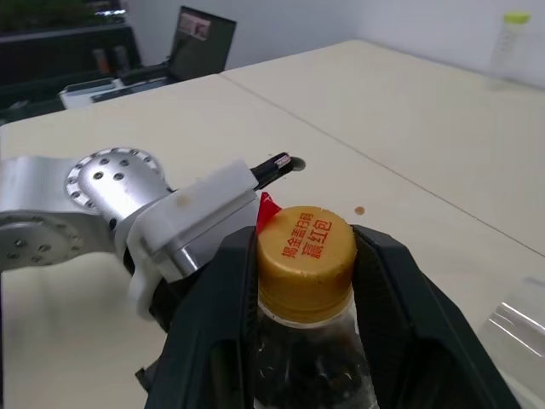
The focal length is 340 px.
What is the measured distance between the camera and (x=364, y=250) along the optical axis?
0.085 metres

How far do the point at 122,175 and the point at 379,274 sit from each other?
6.67 inches

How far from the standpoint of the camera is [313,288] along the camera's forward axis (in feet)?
0.267

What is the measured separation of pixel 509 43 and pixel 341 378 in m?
0.665

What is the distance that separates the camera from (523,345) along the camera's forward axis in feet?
0.797

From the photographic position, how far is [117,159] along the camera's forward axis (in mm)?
205

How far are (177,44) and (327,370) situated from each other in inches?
46.79

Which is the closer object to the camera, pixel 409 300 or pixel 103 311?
pixel 409 300

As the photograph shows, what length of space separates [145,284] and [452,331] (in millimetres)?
136

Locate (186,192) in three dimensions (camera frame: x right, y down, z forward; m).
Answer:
(-0.028, -0.003, 0.117)

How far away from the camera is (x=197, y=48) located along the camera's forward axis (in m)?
1.028

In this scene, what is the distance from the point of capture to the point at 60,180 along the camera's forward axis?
0.200 meters

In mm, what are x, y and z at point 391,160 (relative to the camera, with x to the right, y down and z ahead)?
(157, -53, 428)

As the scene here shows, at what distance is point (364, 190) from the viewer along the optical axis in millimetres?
382

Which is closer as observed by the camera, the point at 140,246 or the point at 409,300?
the point at 409,300

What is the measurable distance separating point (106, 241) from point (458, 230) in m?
0.313

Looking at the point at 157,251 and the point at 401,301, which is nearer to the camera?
the point at 401,301

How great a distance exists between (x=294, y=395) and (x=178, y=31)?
1.198 meters

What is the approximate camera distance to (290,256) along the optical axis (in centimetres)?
8.4

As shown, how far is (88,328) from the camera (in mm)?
263

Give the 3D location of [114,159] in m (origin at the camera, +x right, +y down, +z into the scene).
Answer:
(-0.094, -0.026, 0.205)

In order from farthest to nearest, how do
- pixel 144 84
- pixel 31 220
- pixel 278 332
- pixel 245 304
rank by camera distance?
pixel 144 84, pixel 31 220, pixel 278 332, pixel 245 304

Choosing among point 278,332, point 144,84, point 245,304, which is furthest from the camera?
point 144,84
